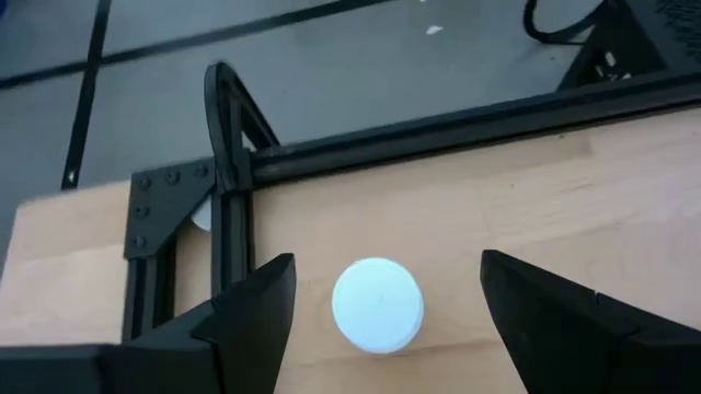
- What's the camera depth reading for the spot at pixel (616, 169) in cm? Reply in plain English.
- The camera is separated from the spot at pixel (616, 169) by 21.8cm.
- Along the camera's viewing axis, how much farther is the spot at pixel (657, 258) than the spot at pixel (266, 370) in cm? Reply in plain English.
- The range offset of the spot at pixel (657, 258) beyond the spot at pixel (266, 370) is 11.6cm.
- Estimate depth: the spot at pixel (445, 39). Measure in cm. Reply in plain English.
- Looking through the camera, the spot at pixel (445, 39) is about 129.1cm away.
- What's the camera depth reading for the spot at pixel (652, 350) in cm? Reply in plain English.
- Relative to the camera, the spot at pixel (652, 350) sits at a depth of 5.2cm.
- Is the spot at pixel (60, 59) nearer the camera than the spot at pixel (365, 218), or is it the reverse? Reply in plain English.
- The nearer to the camera, of the spot at pixel (60, 59) and the spot at pixel (365, 218), is the spot at pixel (365, 218).
- Can you estimate how far the spot at pixel (652, 350) is from the spot at pixel (365, 218) in cm? Reply in plain English.
- The vector from the spot at pixel (365, 218) to the spot at pixel (652, 350) has a length of 18.3cm.
